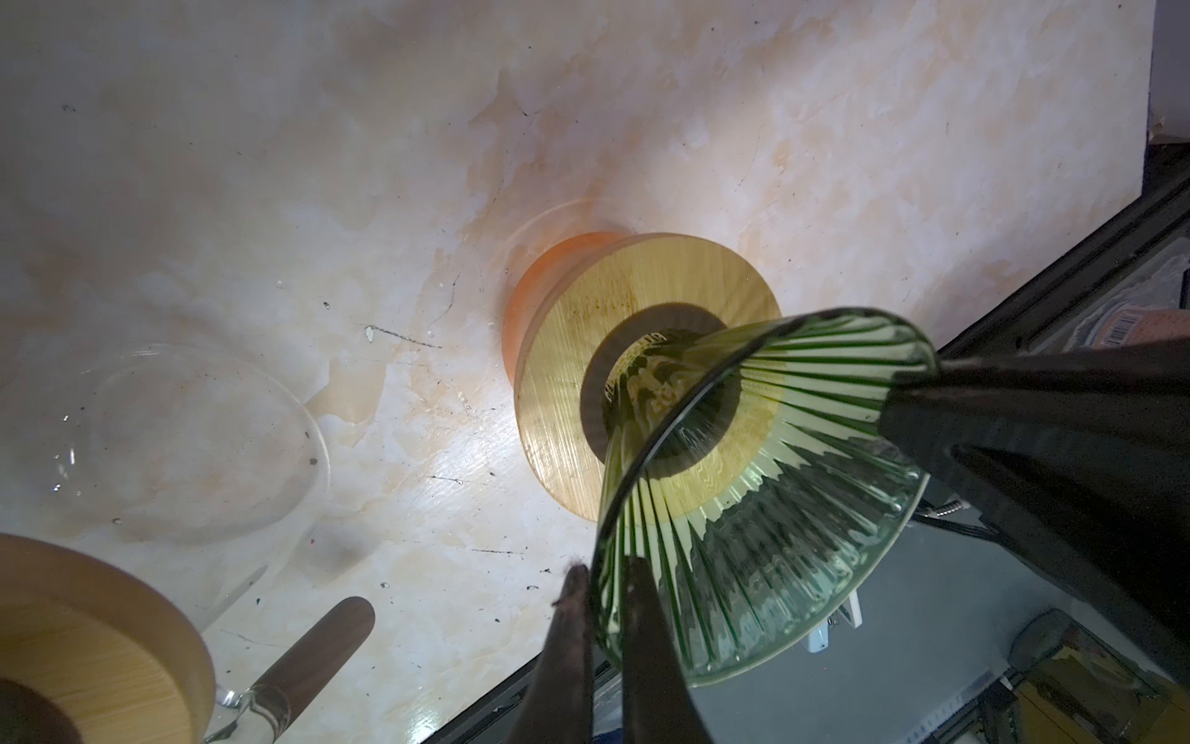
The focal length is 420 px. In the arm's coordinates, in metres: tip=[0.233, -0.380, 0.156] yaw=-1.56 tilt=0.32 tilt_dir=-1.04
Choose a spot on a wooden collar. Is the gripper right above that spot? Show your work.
Wooden collar: pixel (643, 290)
Going straight down, the gripper lands at: (557, 475)
Error right in the picture ≈ 0.029 m
Error up in the picture ≈ 0.057 m
Picture right, in the arm's axes = (cos(yaw), sin(yaw)) = (cos(-1.56), sin(-1.56)) = (0.011, -1.000)
Picture up, in the arm's axes = (-sin(yaw), cos(yaw)) = (1.000, 0.011)
Move = error right × picture right + error up × picture up = 0.029 × (0.011, -1.000) + 0.057 × (1.000, 0.011) = (0.057, -0.028) m
Goal = tip + move = (0.233, -0.380) + (0.057, -0.028) = (0.290, -0.408) m
Distance to move = √(0.057² + (-0.028)²) = 0.064 m
Lined up (within 0.02 m)? 0.064 ≥ 0.02, so no
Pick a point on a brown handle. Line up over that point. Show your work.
Brown handle: pixel (315, 650)
Going straight down, the gripper lands at: (557, 475)
Error right in the picture ≈ -0.100 m
Error up in the picture ≈ -0.088 m
Picture right, in the arm's axes = (cos(yaw), sin(yaw)) = (cos(-1.56), sin(-1.56)) = (0.011, -1.000)
Picture up, in the arm's axes = (-sin(yaw), cos(yaw)) = (1.000, 0.011)
Move = error right × picture right + error up × picture up = -0.100 × (0.011, -1.000) + (-0.088) × (1.000, 0.011) = (-0.089, 0.099) m
Goal = tip + move = (0.233, -0.380) + (-0.089, 0.099) = (0.144, -0.281) m
Distance to move = √((-0.089)² + 0.099²) = 0.133 m
Lined up to begin with (within 0.02 m)? 0.133 ≥ 0.02, so no
